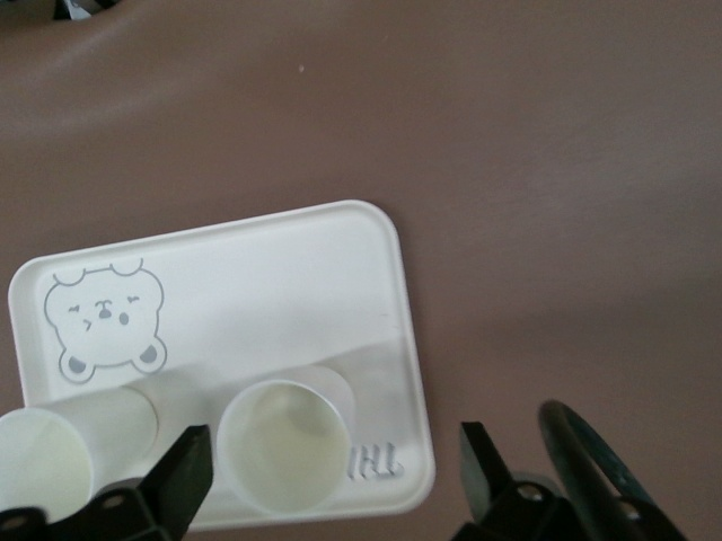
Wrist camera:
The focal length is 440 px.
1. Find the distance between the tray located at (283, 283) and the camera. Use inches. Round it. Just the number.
13
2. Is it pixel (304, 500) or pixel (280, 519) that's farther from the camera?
pixel (280, 519)
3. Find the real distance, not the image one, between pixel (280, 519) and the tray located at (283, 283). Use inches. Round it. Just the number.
7
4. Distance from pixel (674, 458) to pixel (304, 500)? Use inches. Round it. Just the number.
10
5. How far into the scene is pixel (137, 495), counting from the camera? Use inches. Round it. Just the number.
4
